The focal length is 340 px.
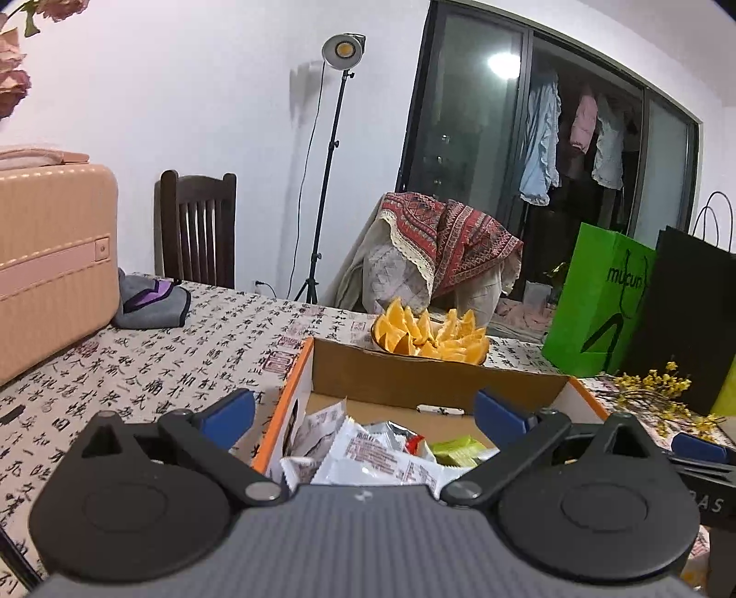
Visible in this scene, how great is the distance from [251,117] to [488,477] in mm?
1367

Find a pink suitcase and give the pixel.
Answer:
[51,267]

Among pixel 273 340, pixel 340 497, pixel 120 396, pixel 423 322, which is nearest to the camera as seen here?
pixel 340 497

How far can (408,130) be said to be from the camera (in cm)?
175.1

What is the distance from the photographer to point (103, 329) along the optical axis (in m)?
0.396

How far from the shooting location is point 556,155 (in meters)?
2.353

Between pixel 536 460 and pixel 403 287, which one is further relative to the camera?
pixel 403 287

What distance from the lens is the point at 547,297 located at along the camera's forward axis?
329.2cm

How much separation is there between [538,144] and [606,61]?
2.980 ft

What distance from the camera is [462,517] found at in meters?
0.051

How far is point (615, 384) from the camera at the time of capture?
50.4 centimetres

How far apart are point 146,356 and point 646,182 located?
2763 millimetres

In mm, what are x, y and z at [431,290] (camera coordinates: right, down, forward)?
(208, -50, 1070)

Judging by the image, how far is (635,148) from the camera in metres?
2.043

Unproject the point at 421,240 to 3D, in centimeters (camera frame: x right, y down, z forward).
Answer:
(18.7, -21.9, 112.0)

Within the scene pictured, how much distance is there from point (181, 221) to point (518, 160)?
1.849m

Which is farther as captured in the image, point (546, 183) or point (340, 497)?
point (546, 183)

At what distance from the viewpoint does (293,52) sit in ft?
4.164
